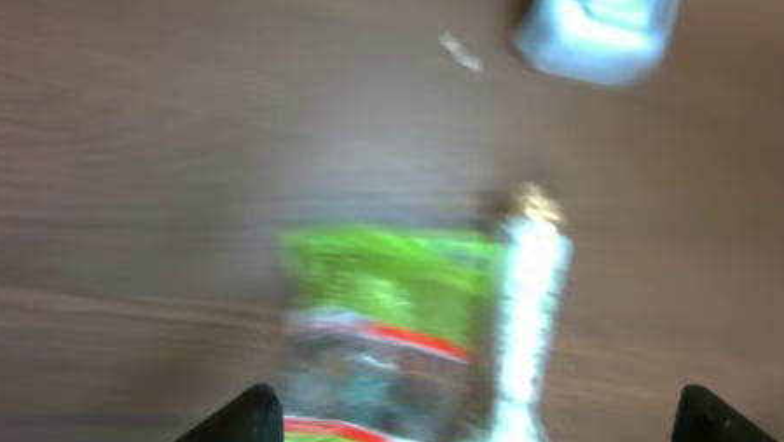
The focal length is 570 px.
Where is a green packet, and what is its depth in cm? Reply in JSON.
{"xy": [393, 285], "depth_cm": 37.7}
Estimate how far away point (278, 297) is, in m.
0.386
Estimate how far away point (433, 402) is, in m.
0.382
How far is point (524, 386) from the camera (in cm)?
38.6
